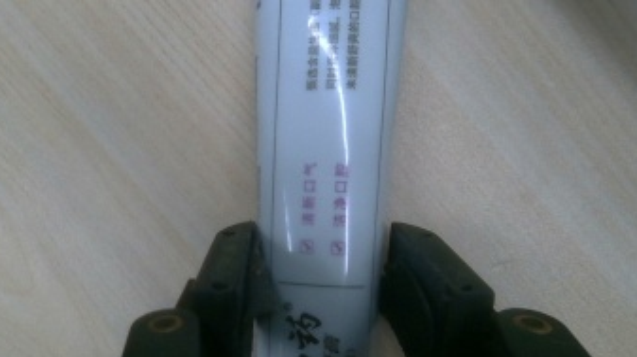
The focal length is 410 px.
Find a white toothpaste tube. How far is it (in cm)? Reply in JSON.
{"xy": [327, 40], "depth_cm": 7.7}
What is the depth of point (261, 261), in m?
0.09
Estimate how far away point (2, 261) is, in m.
0.12
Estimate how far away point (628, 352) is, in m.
0.11
